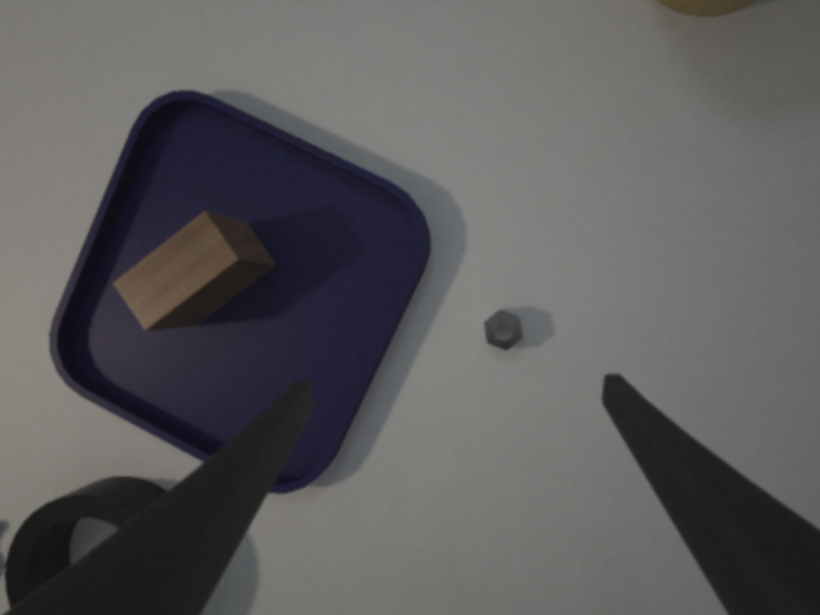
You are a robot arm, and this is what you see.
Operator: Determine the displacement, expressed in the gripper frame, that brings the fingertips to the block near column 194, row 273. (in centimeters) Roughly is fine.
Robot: 13 cm to the left, 0 cm up, 11 cm forward.
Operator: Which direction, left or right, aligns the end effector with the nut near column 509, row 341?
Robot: Right.
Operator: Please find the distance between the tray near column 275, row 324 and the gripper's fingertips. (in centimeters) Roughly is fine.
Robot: Approximately 17 cm.
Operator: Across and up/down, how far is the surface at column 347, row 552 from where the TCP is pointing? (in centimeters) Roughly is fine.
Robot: 6 cm to the left, 16 cm down.
